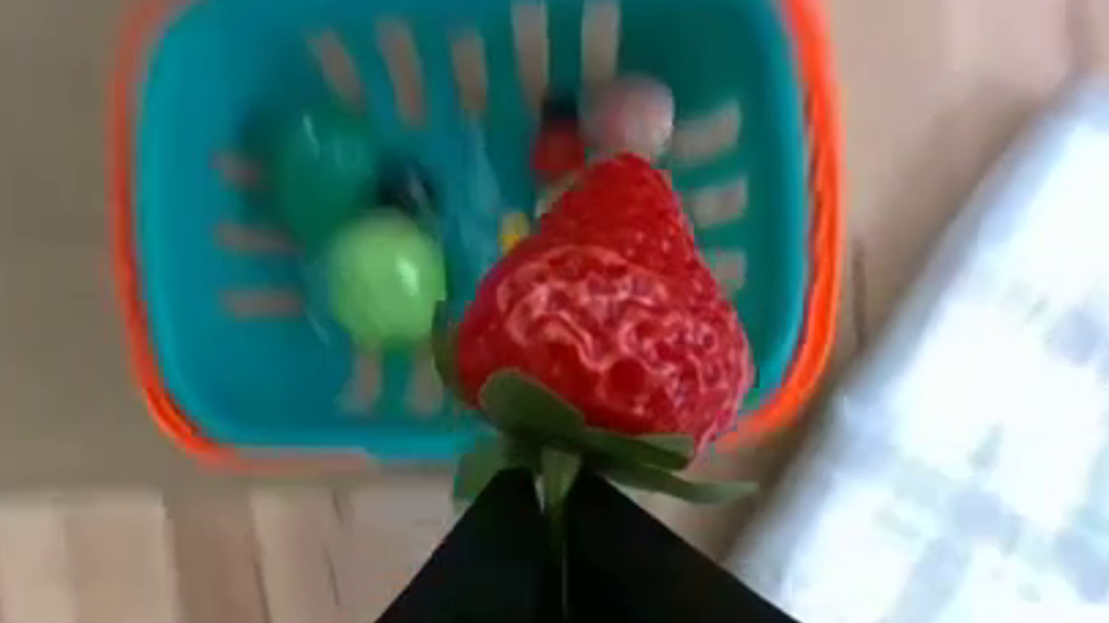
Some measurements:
Edge to edge, how wide is the red strawberry at pixel x=602, y=312? I need it in centimetres. Digits only. 3.1
Tell me how far into the scene the red strawberry at pixel x=602, y=312 sits, measured from the camera. I need it in centimetres. Digits only. 10.2
